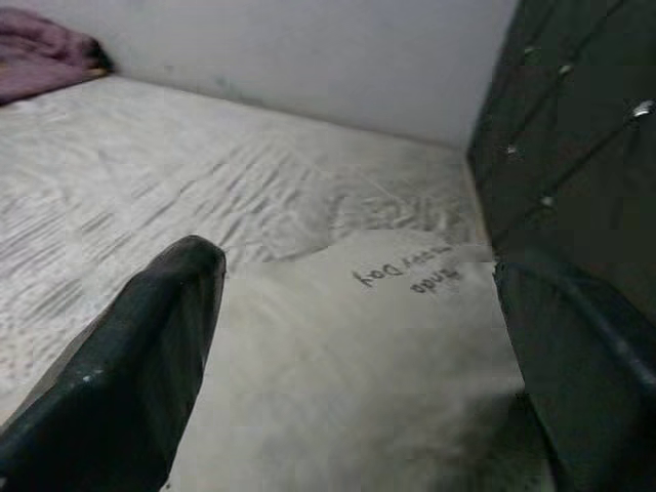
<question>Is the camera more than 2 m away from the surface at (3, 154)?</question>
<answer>no</answer>
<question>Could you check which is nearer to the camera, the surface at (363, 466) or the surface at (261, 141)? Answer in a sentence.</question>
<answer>The surface at (363, 466) is nearer.</answer>
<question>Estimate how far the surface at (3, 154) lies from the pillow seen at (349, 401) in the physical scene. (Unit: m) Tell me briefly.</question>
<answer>Around 0.954 m.</answer>
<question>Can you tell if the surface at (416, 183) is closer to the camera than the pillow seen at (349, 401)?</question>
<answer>no</answer>
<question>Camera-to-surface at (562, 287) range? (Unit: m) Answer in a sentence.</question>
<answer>Its depth is about 0.076 m.</answer>
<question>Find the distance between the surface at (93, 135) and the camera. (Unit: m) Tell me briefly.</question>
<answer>Looks like 1.021 m.</answer>
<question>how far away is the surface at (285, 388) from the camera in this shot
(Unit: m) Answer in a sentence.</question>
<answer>I'd estimate 0.322 m.</answer>
